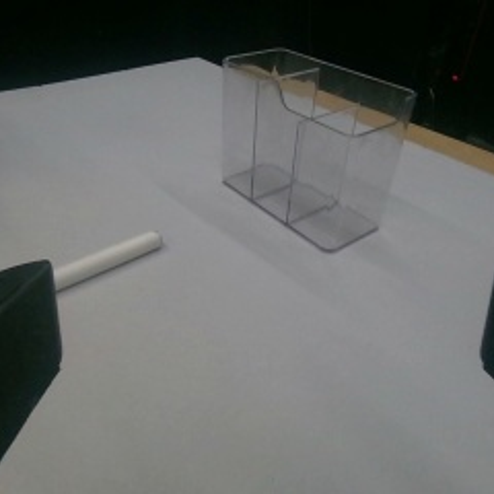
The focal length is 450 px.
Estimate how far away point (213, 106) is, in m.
0.536
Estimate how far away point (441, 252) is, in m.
0.308
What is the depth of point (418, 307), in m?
0.264
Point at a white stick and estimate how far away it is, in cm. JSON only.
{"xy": [138, 245], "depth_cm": 29.0}
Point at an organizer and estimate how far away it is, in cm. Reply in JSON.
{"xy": [336, 159], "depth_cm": 26.7}
